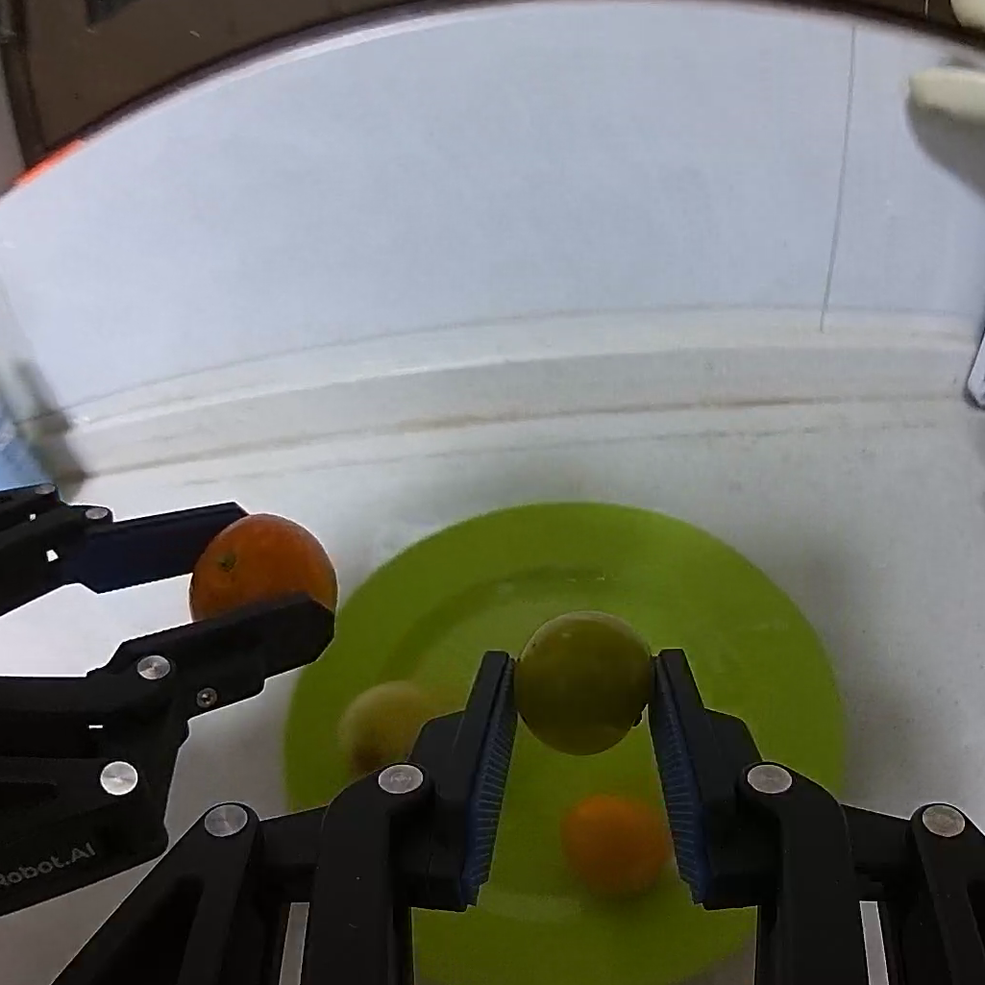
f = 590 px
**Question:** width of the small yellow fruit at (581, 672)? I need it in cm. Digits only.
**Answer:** 2.6

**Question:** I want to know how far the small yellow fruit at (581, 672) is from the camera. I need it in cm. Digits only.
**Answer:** 10.8

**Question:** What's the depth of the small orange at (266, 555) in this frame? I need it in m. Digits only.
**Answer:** 0.130

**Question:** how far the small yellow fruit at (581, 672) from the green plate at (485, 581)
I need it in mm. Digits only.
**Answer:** 167

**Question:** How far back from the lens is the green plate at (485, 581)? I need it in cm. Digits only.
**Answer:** 26.9

